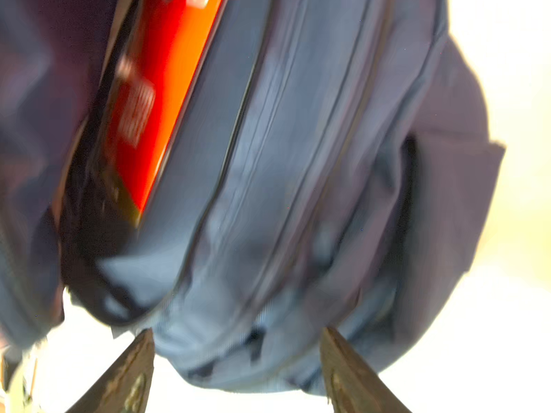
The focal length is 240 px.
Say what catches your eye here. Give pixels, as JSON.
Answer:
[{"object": "red packet", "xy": [162, 88]}]

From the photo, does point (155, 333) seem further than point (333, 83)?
Yes

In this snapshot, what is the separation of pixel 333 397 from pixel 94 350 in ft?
1.317

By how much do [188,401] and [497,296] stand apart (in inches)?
11.01

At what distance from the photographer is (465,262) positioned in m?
0.158

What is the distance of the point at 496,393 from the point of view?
0.514ft

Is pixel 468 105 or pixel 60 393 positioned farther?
pixel 60 393

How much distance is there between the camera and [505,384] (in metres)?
0.156

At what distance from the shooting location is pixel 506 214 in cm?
16.3

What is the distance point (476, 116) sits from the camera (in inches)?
6.27

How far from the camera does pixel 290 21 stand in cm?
10.2

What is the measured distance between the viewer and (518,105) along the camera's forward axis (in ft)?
0.532

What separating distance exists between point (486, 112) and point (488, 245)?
0.250 feet

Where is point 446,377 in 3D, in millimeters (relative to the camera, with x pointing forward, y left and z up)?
(166, -107, -102)

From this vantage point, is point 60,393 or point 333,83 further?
point 60,393

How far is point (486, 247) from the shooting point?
166mm

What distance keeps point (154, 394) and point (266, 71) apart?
1.110 ft

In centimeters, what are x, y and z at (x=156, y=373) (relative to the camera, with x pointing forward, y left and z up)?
(26.4, 14.3, -18.7)
